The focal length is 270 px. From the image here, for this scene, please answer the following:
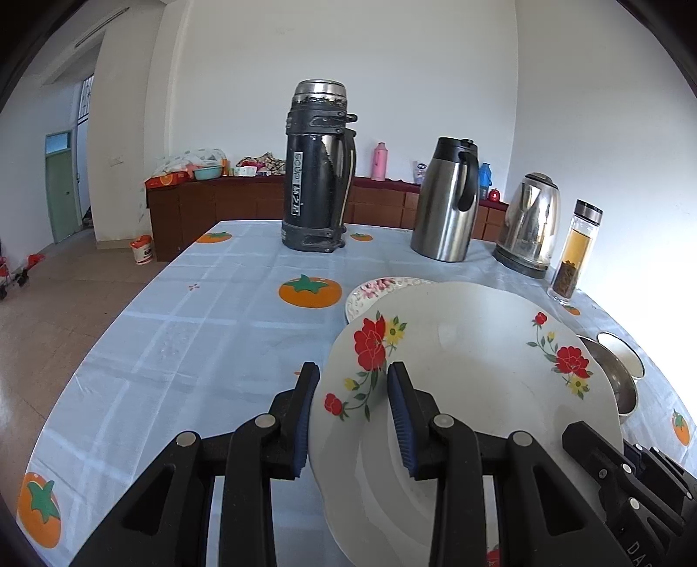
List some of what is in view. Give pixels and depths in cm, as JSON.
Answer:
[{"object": "dark flask", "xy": [320, 170], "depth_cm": 43.1}, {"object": "red-flower plate", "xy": [458, 371], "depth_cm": 14.1}, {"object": "tabletop", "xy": [196, 332], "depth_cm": 27.3}, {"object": "pink-rimmed plates", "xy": [375, 288], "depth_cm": 33.3}]

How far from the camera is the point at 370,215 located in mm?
2133

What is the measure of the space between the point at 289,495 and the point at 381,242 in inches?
20.76

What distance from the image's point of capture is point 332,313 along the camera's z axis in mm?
334

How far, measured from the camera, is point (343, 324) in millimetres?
316

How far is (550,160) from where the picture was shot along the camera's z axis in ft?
5.242

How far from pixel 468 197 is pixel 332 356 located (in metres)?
0.440

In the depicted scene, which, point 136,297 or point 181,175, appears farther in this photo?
point 181,175

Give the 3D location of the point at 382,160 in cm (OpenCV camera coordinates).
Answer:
(27.2, -122.9, 212.6)

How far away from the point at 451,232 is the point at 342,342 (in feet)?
1.528

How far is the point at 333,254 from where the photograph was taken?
0.499 metres

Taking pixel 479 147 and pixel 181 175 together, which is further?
pixel 479 147

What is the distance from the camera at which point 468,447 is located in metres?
0.062

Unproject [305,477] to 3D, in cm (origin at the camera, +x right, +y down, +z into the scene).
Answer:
(-3.2, 12.4, 15.6)

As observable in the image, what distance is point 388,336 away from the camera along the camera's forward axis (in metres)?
0.133

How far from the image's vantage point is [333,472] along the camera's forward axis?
8.1 centimetres

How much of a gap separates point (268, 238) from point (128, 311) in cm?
33.4

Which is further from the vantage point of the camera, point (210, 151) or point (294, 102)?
point (210, 151)
